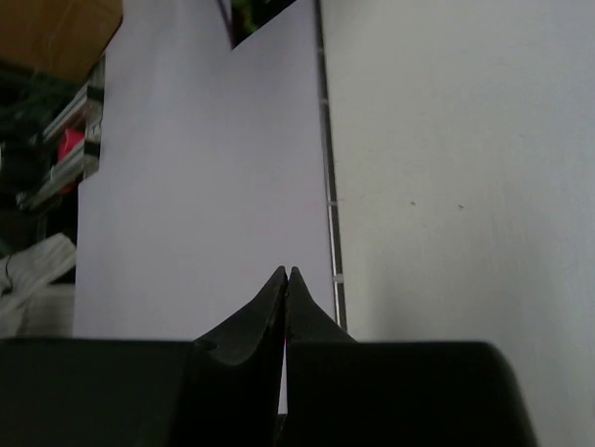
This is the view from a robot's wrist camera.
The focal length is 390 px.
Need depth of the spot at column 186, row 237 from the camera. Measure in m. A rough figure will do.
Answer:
Estimated at 0.48 m.
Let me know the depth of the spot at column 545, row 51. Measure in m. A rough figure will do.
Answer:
The spot at column 545, row 51 sits about 0.23 m away.
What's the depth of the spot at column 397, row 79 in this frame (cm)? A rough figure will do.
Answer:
I'd say 30 cm.
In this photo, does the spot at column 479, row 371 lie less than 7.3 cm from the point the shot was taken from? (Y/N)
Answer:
Y
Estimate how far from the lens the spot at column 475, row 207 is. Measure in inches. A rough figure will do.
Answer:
Roughly 10 in.
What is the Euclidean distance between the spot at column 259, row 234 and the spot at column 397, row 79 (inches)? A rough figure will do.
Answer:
The distance is about 7 in.
